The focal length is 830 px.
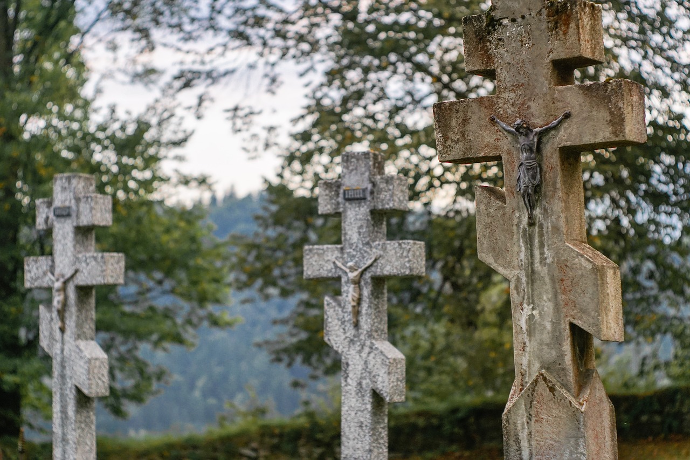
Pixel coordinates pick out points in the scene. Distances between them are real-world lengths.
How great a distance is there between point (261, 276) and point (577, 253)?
9371 mm

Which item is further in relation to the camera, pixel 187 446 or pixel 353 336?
pixel 187 446

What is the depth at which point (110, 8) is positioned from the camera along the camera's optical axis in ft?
44.5

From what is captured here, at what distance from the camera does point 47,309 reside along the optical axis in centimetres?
812

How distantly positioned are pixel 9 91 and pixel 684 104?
9.62 metres

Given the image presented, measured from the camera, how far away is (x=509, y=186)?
394cm

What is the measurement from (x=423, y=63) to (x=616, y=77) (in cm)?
270

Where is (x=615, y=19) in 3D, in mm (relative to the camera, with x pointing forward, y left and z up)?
(10062, -3286, 2562)

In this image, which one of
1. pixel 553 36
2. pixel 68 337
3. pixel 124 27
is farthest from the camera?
pixel 124 27

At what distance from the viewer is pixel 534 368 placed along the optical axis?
12.4ft

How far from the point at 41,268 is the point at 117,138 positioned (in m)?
5.27

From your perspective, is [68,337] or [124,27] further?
[124,27]

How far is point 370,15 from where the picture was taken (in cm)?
1120

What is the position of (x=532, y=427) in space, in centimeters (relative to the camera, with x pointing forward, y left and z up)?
(372, -85, -89)

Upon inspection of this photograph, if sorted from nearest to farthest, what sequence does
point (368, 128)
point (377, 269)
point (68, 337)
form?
1. point (377, 269)
2. point (68, 337)
3. point (368, 128)

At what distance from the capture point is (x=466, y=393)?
44.4 feet

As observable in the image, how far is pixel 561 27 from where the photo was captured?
3750 mm

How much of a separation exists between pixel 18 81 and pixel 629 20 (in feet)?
30.3

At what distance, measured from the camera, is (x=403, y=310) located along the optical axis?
1205 cm

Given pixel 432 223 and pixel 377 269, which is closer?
pixel 377 269

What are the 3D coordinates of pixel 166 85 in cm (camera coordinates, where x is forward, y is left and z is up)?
(1248, 269, 218)

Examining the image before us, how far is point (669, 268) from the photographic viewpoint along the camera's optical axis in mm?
10406

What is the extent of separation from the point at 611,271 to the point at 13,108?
420 inches
